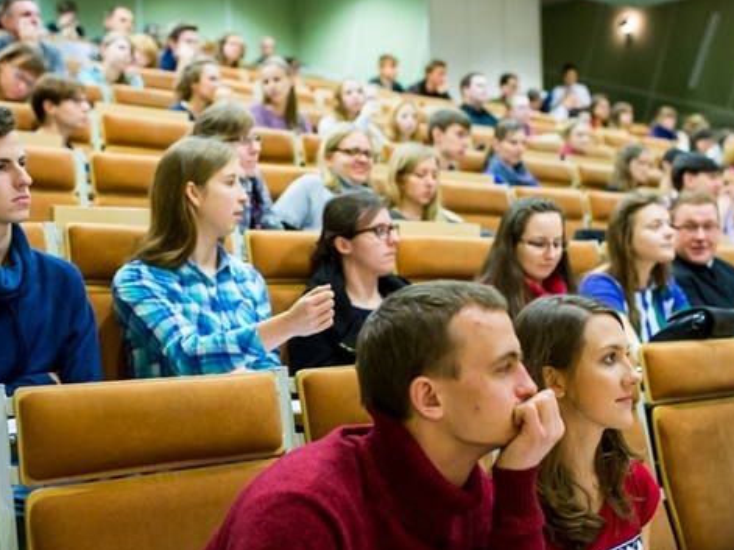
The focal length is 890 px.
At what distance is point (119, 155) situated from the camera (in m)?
3.15

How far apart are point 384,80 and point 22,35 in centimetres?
389

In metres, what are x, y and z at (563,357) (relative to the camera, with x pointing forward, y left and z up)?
(1.36, -0.30, -0.13)

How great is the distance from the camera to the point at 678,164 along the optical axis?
12.9 feet

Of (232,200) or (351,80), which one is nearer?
(232,200)

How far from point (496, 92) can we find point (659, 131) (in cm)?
216

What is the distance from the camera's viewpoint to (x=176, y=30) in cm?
654

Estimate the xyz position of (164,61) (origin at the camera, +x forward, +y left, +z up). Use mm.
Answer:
(6598, 1472, 1551)

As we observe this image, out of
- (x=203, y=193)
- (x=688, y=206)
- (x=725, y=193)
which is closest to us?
(x=203, y=193)

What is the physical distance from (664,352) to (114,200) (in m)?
1.93

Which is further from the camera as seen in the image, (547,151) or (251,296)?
(547,151)

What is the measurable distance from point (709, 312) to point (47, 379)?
1460mm

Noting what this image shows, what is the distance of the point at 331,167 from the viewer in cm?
322

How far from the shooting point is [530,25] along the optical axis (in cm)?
989

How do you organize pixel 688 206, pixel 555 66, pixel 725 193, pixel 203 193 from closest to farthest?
pixel 203 193, pixel 688 206, pixel 725 193, pixel 555 66

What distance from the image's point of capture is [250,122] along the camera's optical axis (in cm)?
271

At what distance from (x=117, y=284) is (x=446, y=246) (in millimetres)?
1080

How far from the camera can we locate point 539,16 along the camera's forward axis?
421 inches

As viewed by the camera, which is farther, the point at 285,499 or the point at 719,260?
the point at 719,260

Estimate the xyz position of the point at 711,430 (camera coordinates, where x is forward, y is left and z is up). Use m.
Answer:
(1.93, -0.75, -0.34)

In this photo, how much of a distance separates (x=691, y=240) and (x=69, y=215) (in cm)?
193

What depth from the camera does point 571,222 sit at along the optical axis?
4242 mm

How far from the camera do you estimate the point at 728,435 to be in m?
1.96
